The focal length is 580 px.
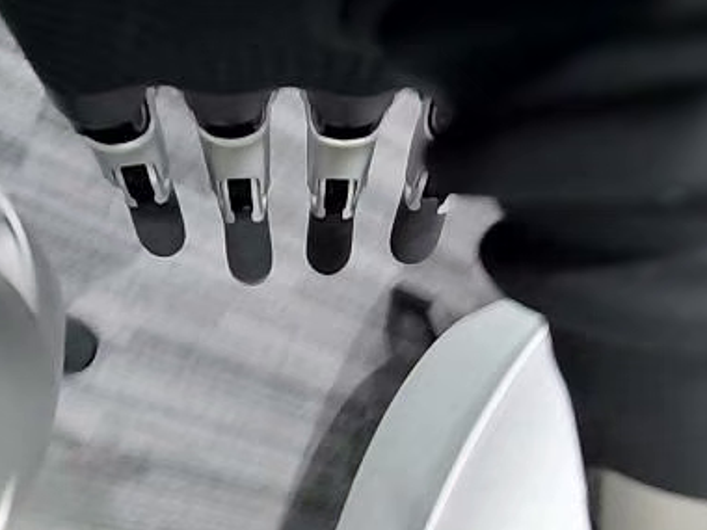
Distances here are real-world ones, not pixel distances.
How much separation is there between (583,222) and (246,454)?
1.985 ft

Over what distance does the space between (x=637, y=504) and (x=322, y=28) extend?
7.0cm

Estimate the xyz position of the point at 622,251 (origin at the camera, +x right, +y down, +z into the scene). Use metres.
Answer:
(0.025, -0.001, 0.061)

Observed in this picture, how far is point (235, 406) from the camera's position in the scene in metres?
0.610

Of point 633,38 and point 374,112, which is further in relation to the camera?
point 374,112

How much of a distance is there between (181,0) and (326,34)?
0.055ft

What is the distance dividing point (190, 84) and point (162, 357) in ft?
1.763

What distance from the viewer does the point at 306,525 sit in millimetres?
638

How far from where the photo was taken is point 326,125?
0.423 feet

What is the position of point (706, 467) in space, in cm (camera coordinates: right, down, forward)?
(3.9, 2.3, 6.8)

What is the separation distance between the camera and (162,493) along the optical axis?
0.566m

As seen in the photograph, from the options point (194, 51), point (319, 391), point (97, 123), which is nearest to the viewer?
point (194, 51)

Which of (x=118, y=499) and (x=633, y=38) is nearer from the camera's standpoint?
(x=633, y=38)

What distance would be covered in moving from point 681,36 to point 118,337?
1.888 ft

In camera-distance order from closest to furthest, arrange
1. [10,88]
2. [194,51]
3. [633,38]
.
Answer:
[633,38] → [194,51] → [10,88]

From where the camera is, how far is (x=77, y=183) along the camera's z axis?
1.796 feet

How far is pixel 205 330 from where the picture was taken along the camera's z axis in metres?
0.600

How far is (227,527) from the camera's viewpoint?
596 millimetres

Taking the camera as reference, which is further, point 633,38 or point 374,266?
point 374,266

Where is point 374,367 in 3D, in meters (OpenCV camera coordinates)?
(0.025, 0.123, 0.697)

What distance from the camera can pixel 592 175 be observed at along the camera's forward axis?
2.28 inches

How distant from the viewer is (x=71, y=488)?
1.727 feet
